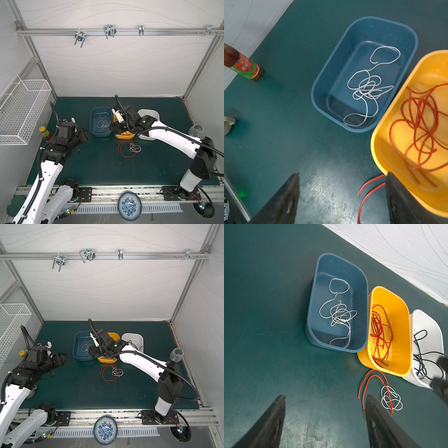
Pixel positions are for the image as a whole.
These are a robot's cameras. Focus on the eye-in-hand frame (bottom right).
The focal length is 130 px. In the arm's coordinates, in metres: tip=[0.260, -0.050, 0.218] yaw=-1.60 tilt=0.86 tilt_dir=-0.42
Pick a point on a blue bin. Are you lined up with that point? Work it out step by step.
Blue bin: pixel (358, 324)
Where the gripper would land, going straight down: (287, 385)
Gap right in the picture ~ 0.184 m
Gap up in the picture ~ 0.149 m
Picture right, in the arm's axes = (cos(yaw), sin(yaw)) = (cos(-1.60), sin(-1.60)) = (-0.029, -1.000)
Picture up, in the arm's axes = (-sin(yaw), cos(yaw)) = (1.000, -0.029)
Move = gap right * picture right + gap up * picture up = 0.184 * (-0.029, -1.000) + 0.149 * (1.000, -0.029) = (0.144, -0.188) m
Target = tip + move = (0.260, -0.050) + (0.144, -0.188) = (0.404, -0.238) m
Length of the move = sqrt(0.144**2 + (-0.188)**2) = 0.237 m
Lined up (within 0.02 m)? 0.237 >= 0.02, so no
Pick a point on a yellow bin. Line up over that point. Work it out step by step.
Yellow bin: pixel (399, 340)
Where the gripper would land, going straight down: (287, 385)
Gap right in the picture ~ 0.350 m
Gap up in the picture ~ 0.121 m
Picture right, in the arm's axes = (cos(yaw), sin(yaw)) = (cos(-1.60), sin(-1.60)) = (-0.029, -1.000)
Picture up, in the arm's axes = (-sin(yaw), cos(yaw)) = (1.000, -0.029)
Move = gap right * picture right + gap up * picture up = 0.350 * (-0.029, -1.000) + 0.121 * (1.000, -0.029) = (0.111, -0.354) m
Target = tip + move = (0.260, -0.050) + (0.111, -0.354) = (0.371, -0.404) m
Length of the move = sqrt(0.111**2 + (-0.354)**2) = 0.371 m
Already lined up (within 0.02 m)? 0.371 >= 0.02, so no
